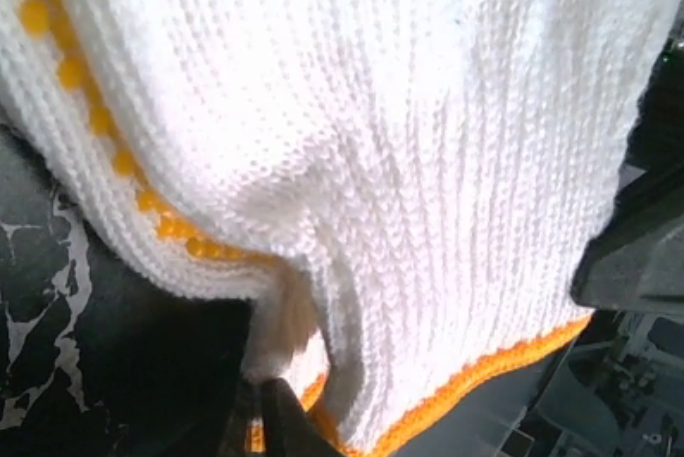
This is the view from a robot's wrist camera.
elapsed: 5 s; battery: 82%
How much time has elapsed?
5 seconds

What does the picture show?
A white knitted glove with yellow dots and an orange-edged cuff is close to the camera, with a black, white-veined surface at the left.

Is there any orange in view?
Yes, there is an orange edge on the knitted fabric.

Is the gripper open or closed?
Open, with fabric between the jaws

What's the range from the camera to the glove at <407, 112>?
4.0in or so.

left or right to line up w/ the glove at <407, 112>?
For the glove at <407, 112>, it's right.

